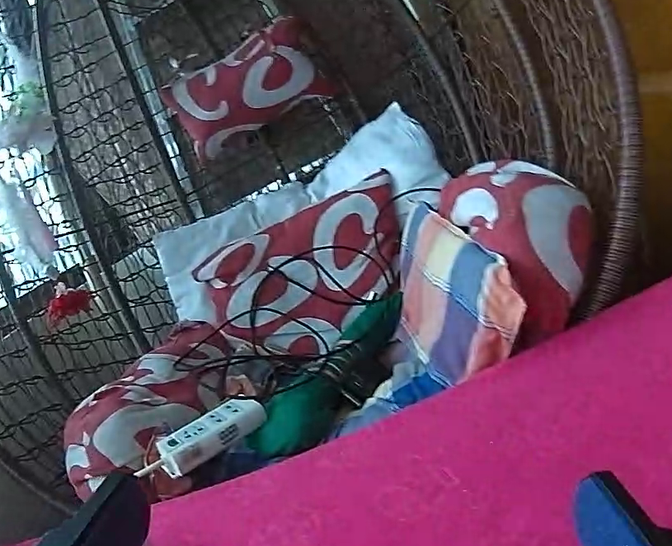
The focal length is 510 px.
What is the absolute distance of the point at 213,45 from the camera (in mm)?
934

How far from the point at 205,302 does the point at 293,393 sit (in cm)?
37.5

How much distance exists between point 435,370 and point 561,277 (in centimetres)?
15.9

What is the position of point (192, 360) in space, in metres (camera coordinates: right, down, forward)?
(-0.217, 0.127, 0.735)

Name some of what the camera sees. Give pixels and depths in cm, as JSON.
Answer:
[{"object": "wicker hanging chair", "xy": [284, 15], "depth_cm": 90.6}]

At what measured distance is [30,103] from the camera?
1.890 ft

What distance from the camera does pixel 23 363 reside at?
685 millimetres

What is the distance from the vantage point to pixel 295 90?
2.984ft

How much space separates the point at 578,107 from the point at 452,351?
1.041 feet

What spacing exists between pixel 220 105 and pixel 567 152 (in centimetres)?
63.1

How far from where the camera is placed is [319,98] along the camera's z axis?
0.94 m

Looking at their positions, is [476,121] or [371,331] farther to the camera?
[476,121]

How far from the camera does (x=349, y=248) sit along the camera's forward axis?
0.84 meters

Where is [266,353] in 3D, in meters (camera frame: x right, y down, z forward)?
(-0.112, 0.128, 0.803)

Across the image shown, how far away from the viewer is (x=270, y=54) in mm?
880

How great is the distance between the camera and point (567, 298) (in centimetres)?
39.9

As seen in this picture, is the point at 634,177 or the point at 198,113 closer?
the point at 634,177
